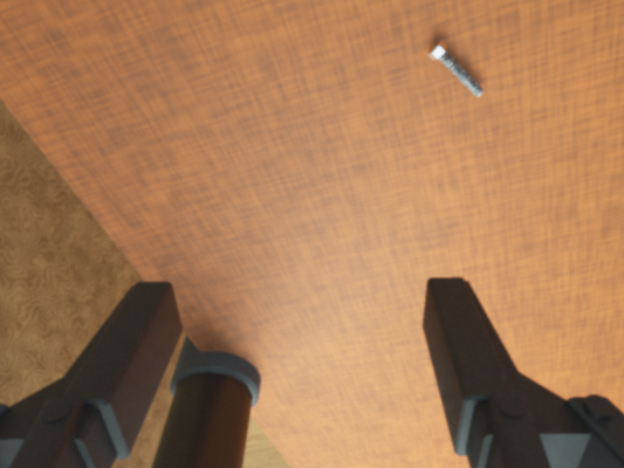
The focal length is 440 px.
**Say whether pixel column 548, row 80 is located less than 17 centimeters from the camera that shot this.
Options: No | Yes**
No

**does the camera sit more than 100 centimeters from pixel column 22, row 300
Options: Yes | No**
No

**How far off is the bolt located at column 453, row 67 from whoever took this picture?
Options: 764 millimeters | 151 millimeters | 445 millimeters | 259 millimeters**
259 millimeters

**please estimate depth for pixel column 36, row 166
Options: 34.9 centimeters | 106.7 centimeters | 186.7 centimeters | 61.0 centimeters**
61.0 centimeters

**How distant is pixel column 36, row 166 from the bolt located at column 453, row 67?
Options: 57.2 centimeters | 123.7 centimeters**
57.2 centimeters

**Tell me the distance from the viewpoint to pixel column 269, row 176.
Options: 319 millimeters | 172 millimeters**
319 millimeters

